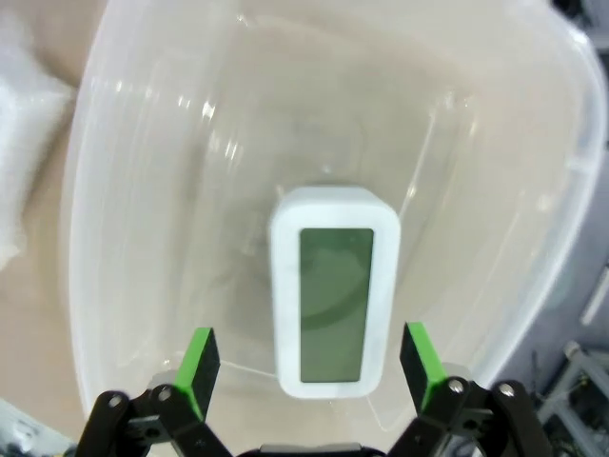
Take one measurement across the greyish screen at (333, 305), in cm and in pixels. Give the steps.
Physical span ≈ 4.0 cm
Edge pixels: (300, 305), (367, 305)
Apparent span = 367 − 300 = 67 px
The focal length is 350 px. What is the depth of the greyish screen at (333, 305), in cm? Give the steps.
Distance = focal length × physical span ÷ apparent span = 350 × 4.0 ÷ 67 = 20.9 cm
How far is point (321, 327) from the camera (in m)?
0.204
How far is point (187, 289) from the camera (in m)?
0.247
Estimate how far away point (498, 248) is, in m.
0.237
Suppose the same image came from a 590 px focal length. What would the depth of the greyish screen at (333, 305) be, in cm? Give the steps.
Distance = focal length × physical span ÷ apparent span = 590 × 4.0 ÷ 67 = 35.2 cm
